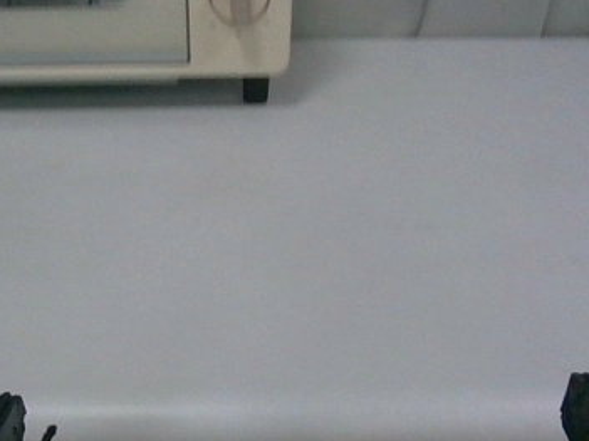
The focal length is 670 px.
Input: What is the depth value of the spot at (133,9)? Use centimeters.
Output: About 44.8 centimeters.
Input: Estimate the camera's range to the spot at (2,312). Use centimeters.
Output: About 29.7 centimeters.
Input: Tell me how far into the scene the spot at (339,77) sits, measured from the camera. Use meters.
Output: About 0.618 meters.
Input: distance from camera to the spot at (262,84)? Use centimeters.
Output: About 51.9 centimeters.
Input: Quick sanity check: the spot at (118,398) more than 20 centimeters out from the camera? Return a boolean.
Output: True
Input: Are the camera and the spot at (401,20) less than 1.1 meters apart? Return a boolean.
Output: True
